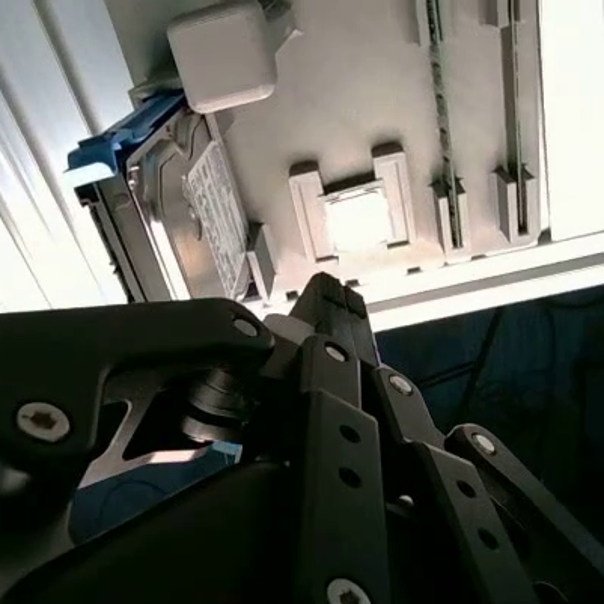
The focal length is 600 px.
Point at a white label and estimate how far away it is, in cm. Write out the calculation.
Position in the image: (211, 195)
Edge pixels: (200, 158), (239, 276)
Apparent span = √((239 - 200)² + (276 - 158)²) = 124 px
Physical span ≈ 6.3 cm
Distance = focal length · physical span / apparent span = 600 · 6.3 / 124 = 30.5 cm
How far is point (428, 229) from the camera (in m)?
0.354
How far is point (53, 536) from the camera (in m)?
0.073
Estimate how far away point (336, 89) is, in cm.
31.6
